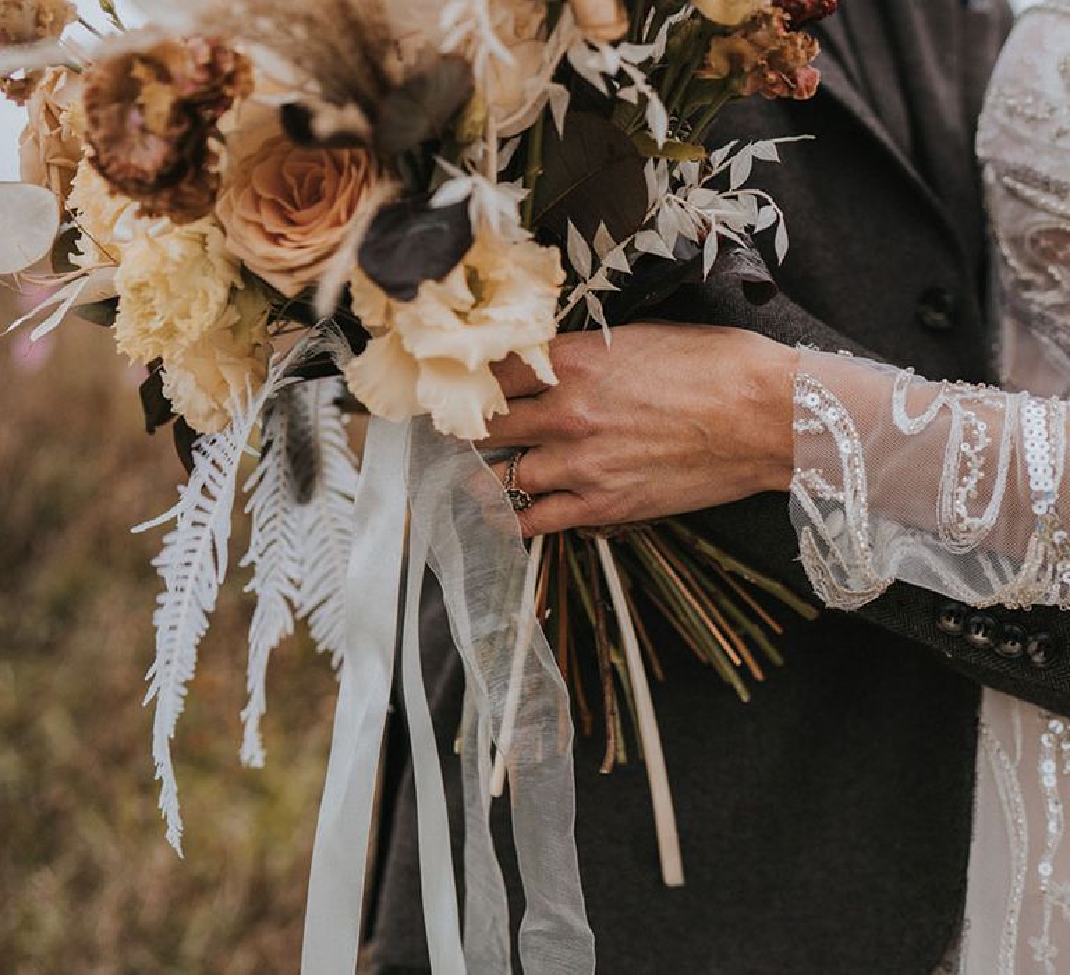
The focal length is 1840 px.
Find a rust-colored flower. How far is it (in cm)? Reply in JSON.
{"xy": [163, 121], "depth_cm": 69.2}
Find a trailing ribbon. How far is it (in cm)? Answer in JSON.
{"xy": [360, 712], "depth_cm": 85.6}
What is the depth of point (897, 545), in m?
0.844
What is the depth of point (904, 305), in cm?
100.5
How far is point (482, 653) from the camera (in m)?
0.846
